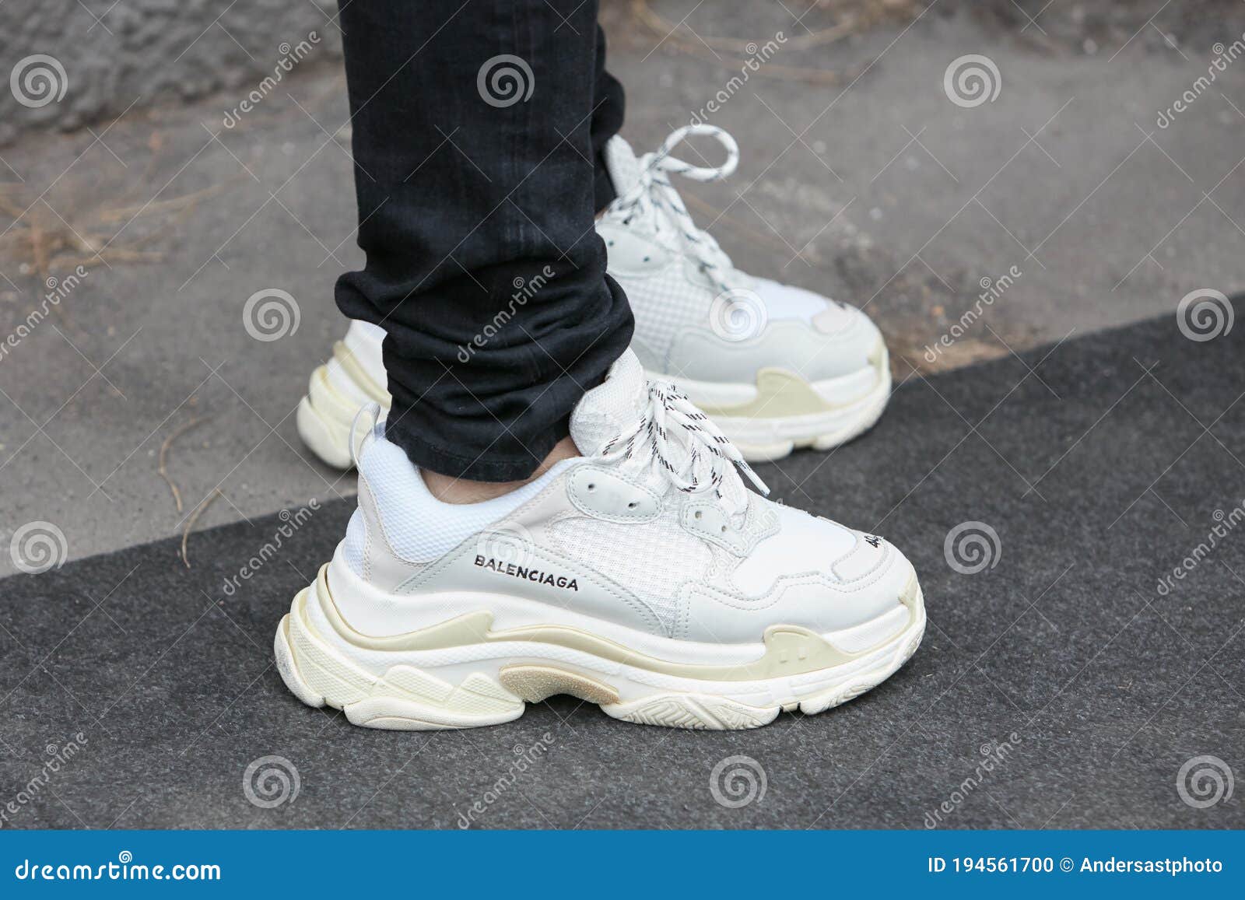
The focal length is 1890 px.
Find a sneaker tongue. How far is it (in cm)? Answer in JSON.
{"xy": [626, 416], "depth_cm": 91.9}
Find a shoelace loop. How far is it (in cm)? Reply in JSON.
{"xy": [696, 439], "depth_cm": 94.5}
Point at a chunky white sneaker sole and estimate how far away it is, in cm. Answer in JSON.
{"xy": [569, 663], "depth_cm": 94.2}
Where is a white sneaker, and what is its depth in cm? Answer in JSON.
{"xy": [599, 585], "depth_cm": 92.8}
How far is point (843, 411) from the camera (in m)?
1.233
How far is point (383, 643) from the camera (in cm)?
93.4
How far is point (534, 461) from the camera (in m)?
0.899
